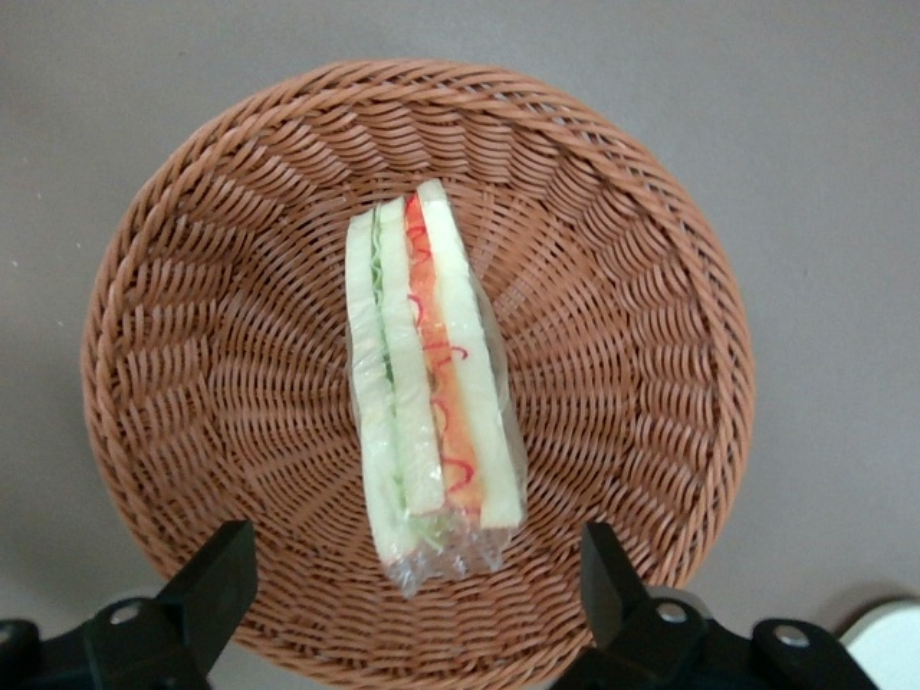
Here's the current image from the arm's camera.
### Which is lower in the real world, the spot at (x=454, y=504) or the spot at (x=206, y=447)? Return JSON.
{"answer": "spot at (x=206, y=447)"}

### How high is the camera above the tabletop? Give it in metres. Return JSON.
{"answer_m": 0.285}

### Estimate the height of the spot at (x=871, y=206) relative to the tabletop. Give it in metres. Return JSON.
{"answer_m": 0.000}

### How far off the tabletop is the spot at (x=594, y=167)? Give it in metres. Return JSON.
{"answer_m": 0.056}

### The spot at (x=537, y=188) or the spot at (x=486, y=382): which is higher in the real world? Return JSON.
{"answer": "spot at (x=486, y=382)"}

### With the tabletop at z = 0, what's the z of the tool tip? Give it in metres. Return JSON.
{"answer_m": 0.138}

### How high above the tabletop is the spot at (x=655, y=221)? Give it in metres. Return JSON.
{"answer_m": 0.055}

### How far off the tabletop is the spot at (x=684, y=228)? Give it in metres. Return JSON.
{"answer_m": 0.056}

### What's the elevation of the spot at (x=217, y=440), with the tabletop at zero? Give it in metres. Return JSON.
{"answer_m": 0.015}

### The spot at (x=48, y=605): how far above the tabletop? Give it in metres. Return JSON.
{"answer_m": 0.000}

